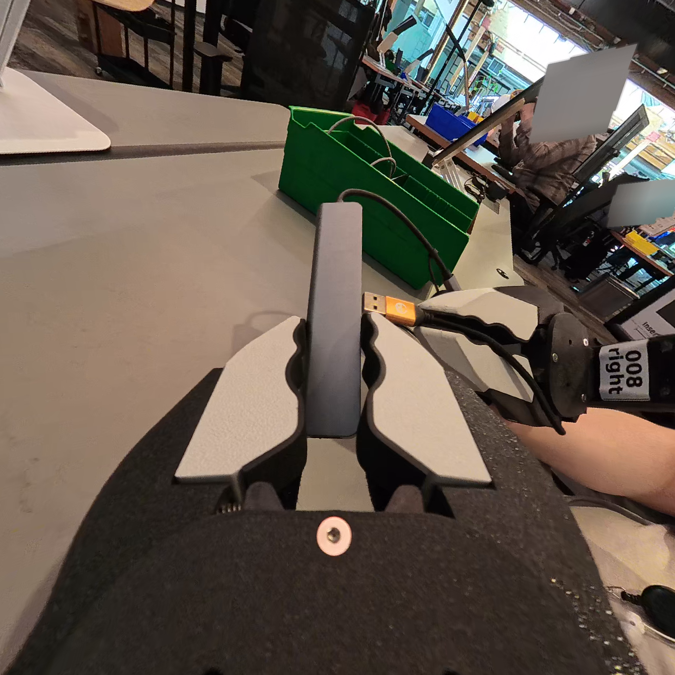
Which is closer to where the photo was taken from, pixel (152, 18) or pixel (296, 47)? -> pixel (296, 47)
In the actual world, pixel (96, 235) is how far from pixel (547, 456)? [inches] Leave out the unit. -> 18.5
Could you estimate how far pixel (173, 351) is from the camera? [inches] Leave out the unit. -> 8.0
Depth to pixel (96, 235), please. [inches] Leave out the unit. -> 9.3
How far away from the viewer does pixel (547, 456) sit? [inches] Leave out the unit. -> 11.5
